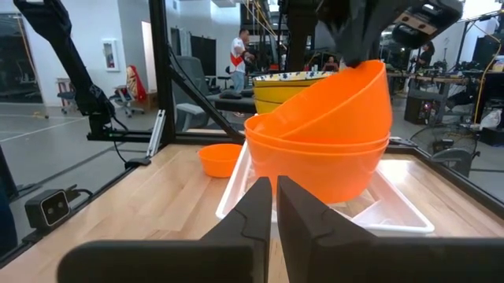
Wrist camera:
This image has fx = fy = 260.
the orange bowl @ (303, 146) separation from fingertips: 6 cm
